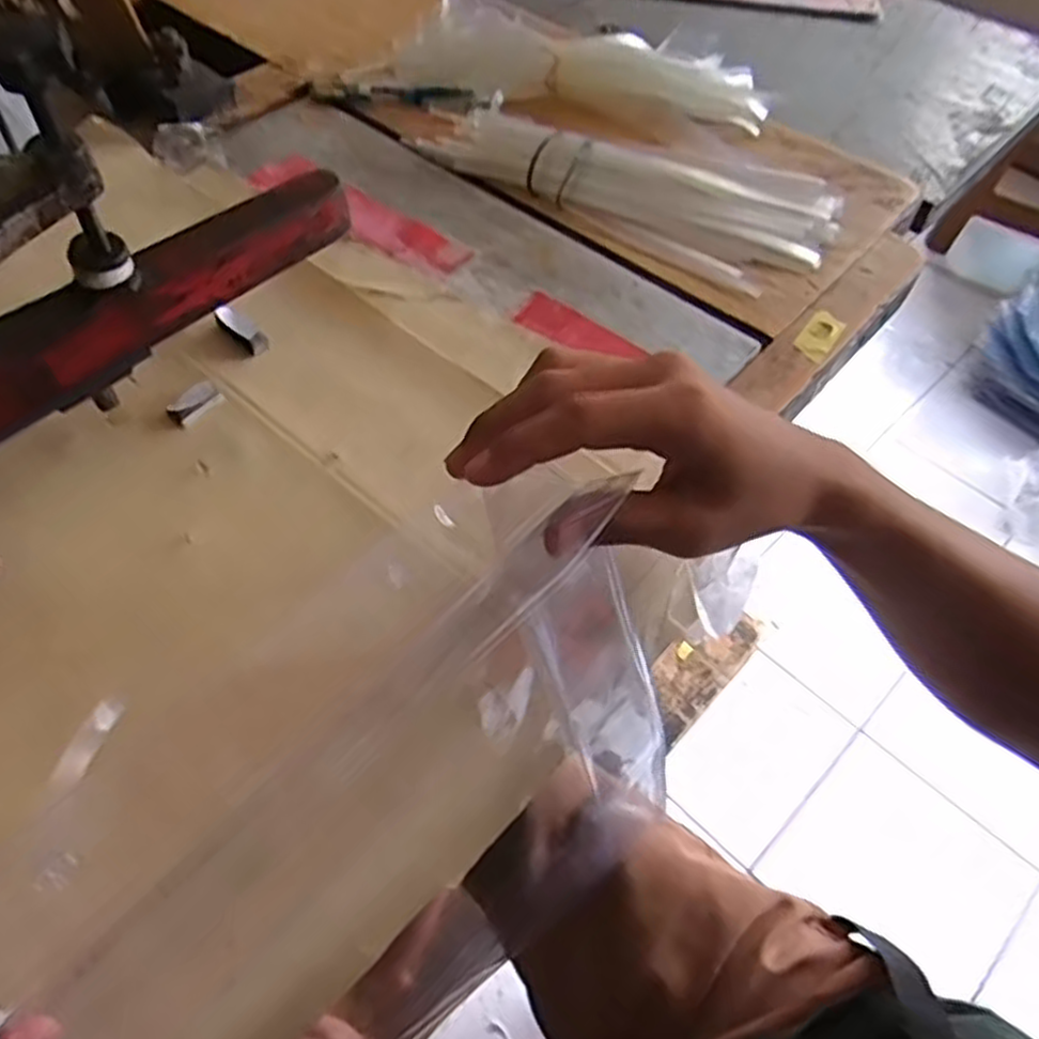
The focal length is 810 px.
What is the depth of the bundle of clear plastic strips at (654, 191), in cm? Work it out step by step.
Opposite edges: (422, 139), (807, 270)
Real span ≈ 27.4 cm
Apparent span = √((807 - 422)² + (270 - 139)²) = 407 px
Depth = focal length · real span / apparent span = 810 · 27.4 / 407 = 54.5 cm
